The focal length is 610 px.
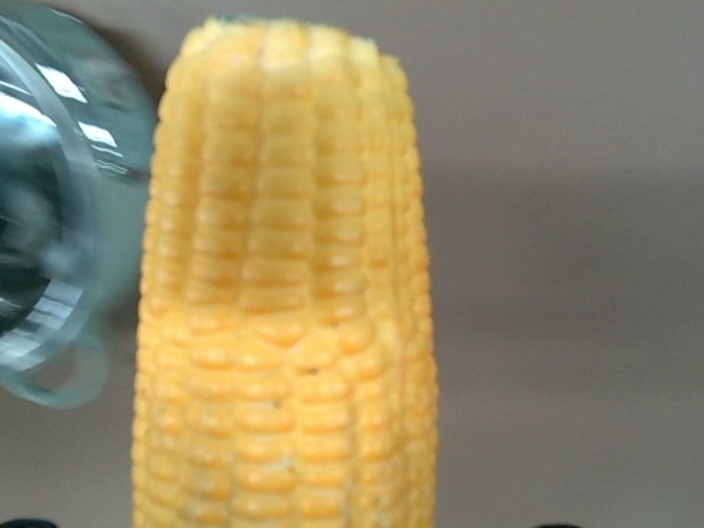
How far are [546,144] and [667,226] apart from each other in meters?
0.111

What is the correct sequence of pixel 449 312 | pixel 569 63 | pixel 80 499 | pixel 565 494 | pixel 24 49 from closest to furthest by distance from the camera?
pixel 24 49
pixel 569 63
pixel 449 312
pixel 565 494
pixel 80 499

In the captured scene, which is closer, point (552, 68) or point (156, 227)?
point (156, 227)

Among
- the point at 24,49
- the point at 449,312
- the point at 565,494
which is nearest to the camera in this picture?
the point at 24,49

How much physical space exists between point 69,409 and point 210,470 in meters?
0.517

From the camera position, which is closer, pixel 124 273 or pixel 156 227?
pixel 156 227

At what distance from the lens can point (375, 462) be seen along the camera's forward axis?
9.2 cm

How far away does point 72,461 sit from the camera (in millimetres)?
555

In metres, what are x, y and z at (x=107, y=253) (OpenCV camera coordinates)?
(-0.152, -0.007, 0.377)

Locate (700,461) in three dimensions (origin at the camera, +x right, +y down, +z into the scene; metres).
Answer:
(0.297, 0.169, 0.509)

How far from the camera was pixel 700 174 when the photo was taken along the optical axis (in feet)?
1.438

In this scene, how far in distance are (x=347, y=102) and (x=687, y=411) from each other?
0.510m

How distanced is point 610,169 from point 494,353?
0.545ft

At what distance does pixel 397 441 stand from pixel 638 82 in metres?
0.410

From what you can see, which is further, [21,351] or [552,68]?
[552,68]

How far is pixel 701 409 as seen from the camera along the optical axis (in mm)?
495

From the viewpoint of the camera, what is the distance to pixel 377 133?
0.096 metres

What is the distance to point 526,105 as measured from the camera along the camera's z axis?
434 millimetres

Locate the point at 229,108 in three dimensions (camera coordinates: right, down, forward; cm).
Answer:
(-1.8, -2.3, 9.0)

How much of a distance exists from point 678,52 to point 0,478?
674 millimetres

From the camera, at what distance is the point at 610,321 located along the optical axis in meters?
0.477

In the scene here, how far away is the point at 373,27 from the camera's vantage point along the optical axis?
16.75 inches

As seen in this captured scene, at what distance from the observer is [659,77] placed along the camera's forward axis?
42.2 cm
